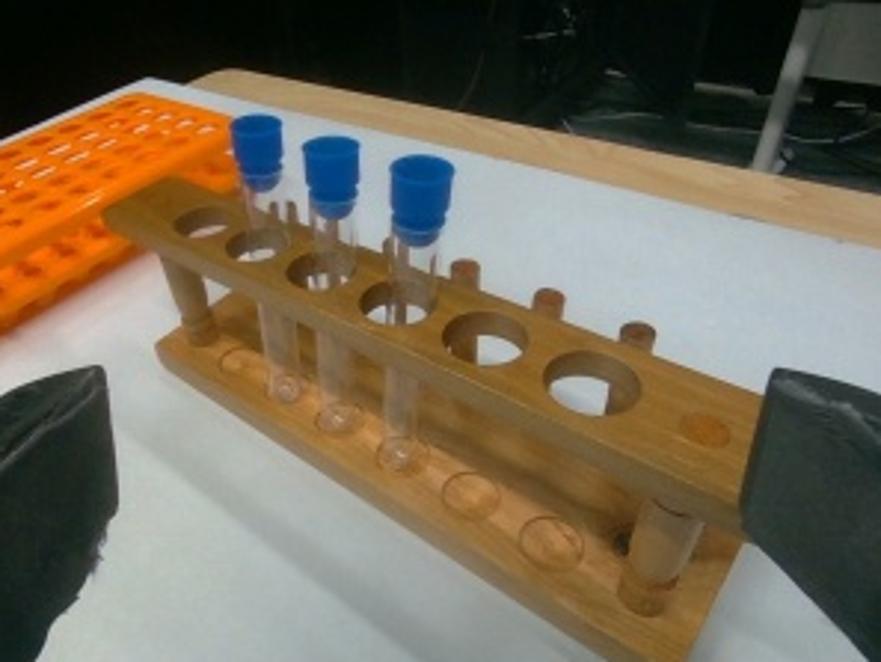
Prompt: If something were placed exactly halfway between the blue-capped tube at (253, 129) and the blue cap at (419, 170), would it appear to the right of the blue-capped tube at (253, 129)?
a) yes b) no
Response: a

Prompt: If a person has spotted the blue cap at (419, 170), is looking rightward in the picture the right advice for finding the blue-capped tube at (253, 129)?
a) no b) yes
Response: a

